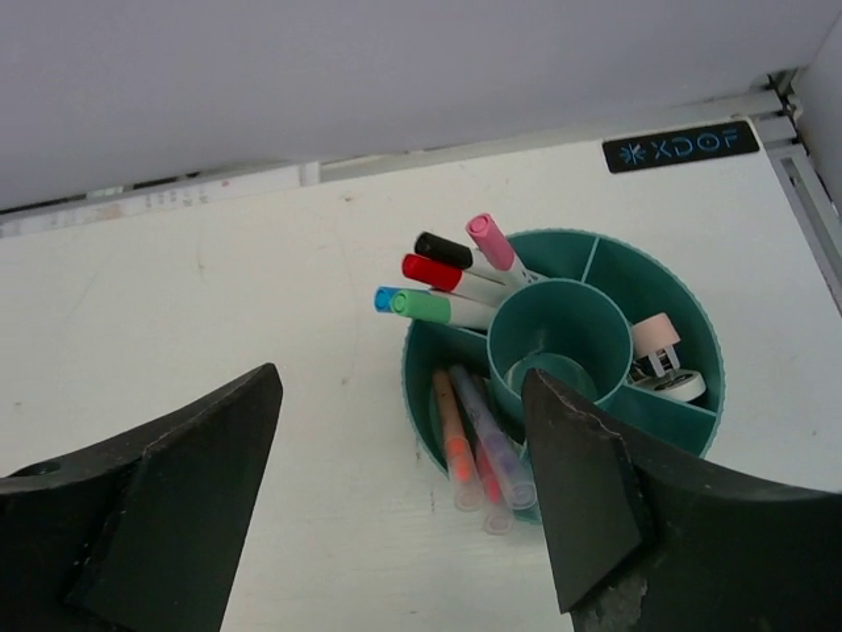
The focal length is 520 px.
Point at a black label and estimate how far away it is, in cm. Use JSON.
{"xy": [683, 145], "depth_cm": 39.6}
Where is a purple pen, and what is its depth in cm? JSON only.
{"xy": [496, 445], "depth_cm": 22.1}
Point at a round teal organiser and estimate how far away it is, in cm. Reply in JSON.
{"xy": [684, 299], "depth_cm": 24.8}
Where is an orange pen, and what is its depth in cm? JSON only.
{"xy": [455, 450], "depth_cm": 23.3}
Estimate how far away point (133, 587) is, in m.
0.076
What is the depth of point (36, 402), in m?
0.396
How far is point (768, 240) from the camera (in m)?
0.353
